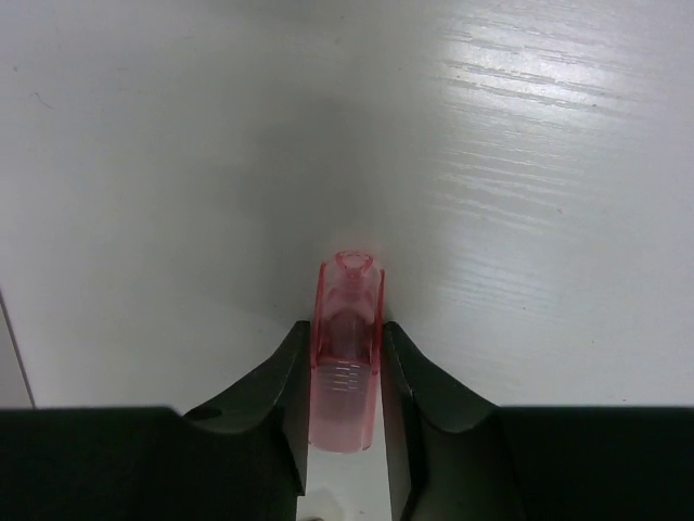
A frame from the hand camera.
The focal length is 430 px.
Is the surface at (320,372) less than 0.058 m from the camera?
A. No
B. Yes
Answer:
A.
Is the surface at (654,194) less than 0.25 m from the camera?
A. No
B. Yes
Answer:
B.
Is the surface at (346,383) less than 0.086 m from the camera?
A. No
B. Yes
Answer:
A.
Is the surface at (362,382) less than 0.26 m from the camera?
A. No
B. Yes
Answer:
B.
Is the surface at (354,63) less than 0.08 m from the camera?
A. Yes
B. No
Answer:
B.
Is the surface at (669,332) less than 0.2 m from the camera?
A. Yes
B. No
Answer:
A.
